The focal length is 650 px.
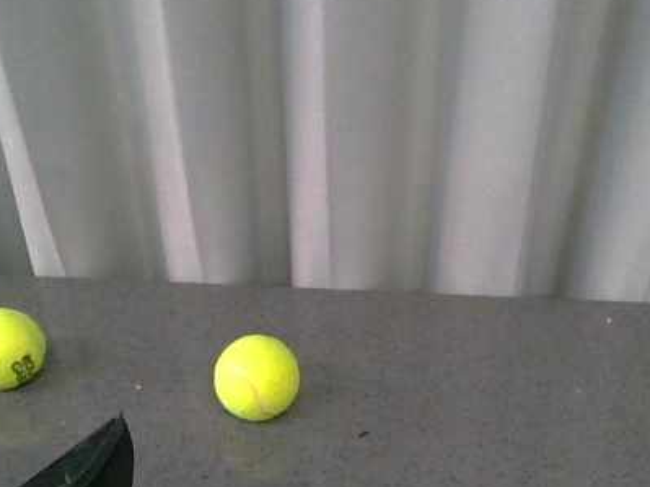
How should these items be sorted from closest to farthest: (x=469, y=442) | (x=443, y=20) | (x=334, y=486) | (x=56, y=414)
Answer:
(x=334, y=486)
(x=469, y=442)
(x=56, y=414)
(x=443, y=20)

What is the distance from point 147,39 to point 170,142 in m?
0.10

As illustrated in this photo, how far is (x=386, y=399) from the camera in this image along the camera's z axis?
54.2 cm

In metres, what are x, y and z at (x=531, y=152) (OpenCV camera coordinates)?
(0.199, -0.087, 0.629)

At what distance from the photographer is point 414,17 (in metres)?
0.61

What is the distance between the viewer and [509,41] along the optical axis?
583mm

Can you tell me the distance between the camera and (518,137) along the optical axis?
2.041 ft

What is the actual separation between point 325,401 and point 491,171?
11.08 inches

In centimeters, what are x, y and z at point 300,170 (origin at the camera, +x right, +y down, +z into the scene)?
(-2.4, -7.2, 66.0)

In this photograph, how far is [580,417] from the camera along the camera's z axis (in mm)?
522

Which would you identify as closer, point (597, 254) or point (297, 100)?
point (297, 100)

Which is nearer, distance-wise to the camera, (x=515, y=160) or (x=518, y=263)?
(x=515, y=160)

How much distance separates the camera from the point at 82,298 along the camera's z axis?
70.0 centimetres

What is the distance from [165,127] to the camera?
64.8 centimetres

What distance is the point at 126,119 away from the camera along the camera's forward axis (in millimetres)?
692

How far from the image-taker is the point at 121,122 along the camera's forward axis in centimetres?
69.6

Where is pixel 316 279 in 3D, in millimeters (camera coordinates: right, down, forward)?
(-9, 41, 721)

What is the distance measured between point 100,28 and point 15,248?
0.28m

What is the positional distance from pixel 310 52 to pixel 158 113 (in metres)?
0.16

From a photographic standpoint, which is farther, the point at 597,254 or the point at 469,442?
the point at 597,254

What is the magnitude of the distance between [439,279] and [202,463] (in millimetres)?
359

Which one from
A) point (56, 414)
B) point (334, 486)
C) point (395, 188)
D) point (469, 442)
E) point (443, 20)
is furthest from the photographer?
point (395, 188)

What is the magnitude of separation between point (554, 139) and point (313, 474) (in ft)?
1.33
